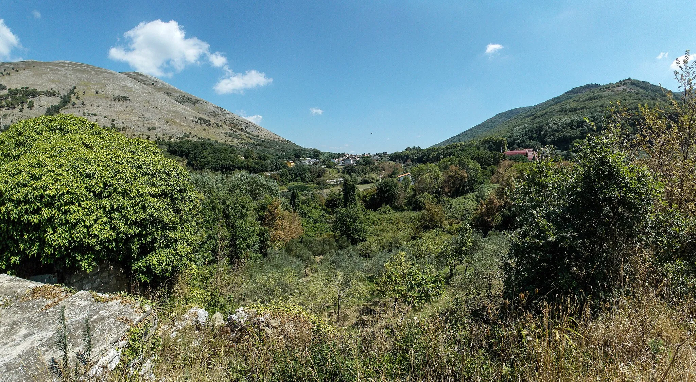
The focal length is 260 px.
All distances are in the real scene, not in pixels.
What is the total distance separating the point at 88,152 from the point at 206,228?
795cm

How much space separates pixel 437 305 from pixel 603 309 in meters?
3.83

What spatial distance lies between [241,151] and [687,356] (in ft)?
252

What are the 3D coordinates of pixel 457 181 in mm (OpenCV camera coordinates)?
(17846, -1522, 42656)

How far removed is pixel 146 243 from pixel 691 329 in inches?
405

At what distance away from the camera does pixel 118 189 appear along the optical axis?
6980mm

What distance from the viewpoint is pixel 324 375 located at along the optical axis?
2516 mm

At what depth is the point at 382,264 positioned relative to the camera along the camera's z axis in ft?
50.5

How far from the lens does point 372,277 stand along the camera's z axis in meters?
15.2

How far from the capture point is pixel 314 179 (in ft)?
232

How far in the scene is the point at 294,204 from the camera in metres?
36.0

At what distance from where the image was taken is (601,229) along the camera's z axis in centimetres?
372

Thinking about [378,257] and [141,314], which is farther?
[378,257]

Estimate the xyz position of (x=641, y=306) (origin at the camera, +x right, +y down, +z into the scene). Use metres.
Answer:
(3.34, 1.32, 2.99)

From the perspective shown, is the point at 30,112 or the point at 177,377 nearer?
the point at 177,377

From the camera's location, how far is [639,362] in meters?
2.06

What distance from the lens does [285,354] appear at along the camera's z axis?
2.97m

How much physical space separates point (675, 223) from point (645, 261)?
0.67 m

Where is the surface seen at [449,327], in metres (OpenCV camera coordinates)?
(1.26, 1.69, 3.25)

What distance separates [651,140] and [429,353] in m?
8.22

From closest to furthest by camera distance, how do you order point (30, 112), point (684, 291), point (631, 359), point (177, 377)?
point (631, 359) → point (177, 377) → point (684, 291) → point (30, 112)

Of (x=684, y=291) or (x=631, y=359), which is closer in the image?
(x=631, y=359)

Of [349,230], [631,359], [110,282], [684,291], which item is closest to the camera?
[631,359]
